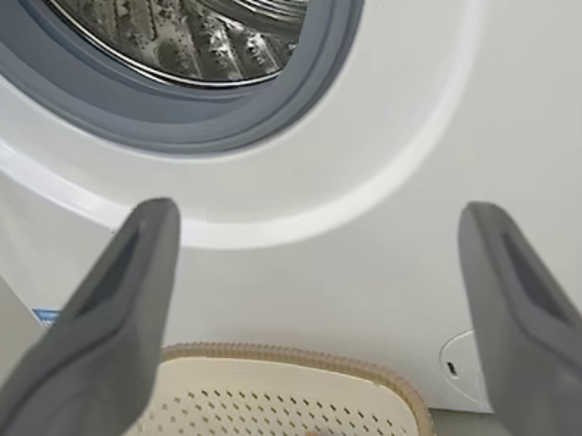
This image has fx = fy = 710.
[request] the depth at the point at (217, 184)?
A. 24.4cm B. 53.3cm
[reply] B. 53.3cm
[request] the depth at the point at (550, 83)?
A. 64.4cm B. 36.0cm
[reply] B. 36.0cm
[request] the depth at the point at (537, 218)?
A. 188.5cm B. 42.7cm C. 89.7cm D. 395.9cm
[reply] B. 42.7cm
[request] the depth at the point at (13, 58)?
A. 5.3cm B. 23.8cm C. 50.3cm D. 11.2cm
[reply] C. 50.3cm
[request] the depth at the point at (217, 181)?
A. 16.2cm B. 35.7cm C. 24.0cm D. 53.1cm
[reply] D. 53.1cm
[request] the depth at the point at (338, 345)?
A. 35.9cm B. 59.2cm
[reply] B. 59.2cm
